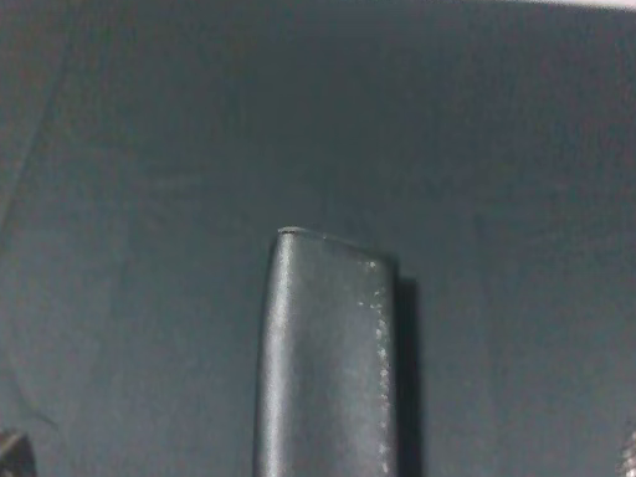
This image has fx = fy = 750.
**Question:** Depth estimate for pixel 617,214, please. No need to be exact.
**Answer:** ~47 cm.

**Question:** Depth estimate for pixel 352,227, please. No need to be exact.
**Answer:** ~47 cm.

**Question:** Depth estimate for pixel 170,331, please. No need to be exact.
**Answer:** ~44 cm.

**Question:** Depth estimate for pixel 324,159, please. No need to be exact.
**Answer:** ~50 cm.

